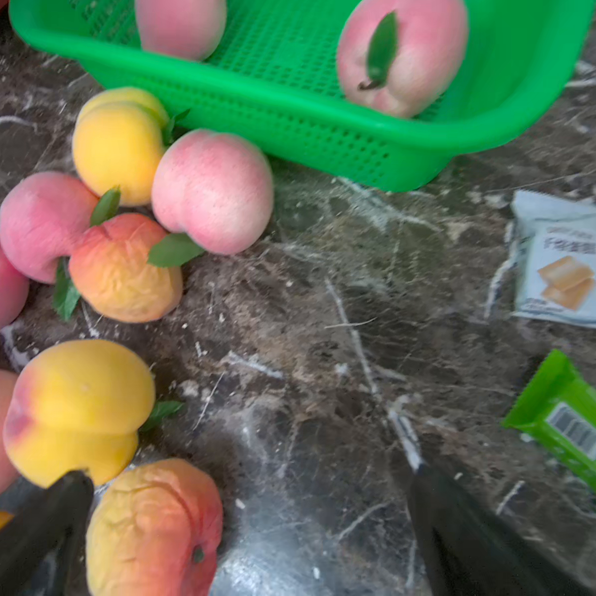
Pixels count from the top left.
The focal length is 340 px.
Q1. Please say which is closer to the gripper's fingertips: the leaf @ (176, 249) or the white snack packet.
(a) the white snack packet
(b) the leaf
A1. (b)

Q2. Which direction on screen, down or up, brings the green basket @ (263, 92) to the leaf?
(a) down
(b) up
A2. (a)

Q3. Moving the green basket @ (263, 92) toward the white snack packet: is that a move to the left or to the right in this view?
(a) left
(b) right
A3. (b)

Q4. Would the gripper's fingertips be short of the green basket @ (263, 92) after a 6 centimeters push forward?
(a) Yes
(b) No
A4. (a)

